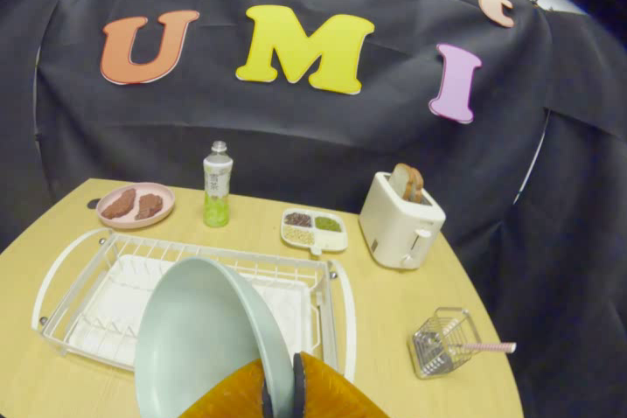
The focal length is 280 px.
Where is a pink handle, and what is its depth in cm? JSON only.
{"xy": [492, 347], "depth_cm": 27.7}
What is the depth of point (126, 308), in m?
0.397
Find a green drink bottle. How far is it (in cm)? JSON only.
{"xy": [217, 184], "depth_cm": 56.7}
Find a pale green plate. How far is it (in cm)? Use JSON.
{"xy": [197, 336], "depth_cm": 22.0}
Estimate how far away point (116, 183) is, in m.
0.771
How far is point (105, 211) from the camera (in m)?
0.589
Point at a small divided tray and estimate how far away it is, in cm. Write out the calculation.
Location: (314, 230)
Edge pixels: (281, 228), (347, 236)
Size in pixels = sqrt((347 - 281)^2 + (236 - 228)^2) = 66 px
True size ≈ 16.1 cm
Depth = focal length * true size / size in pixels = 280 * 16.1 / 66 = 68.3 cm
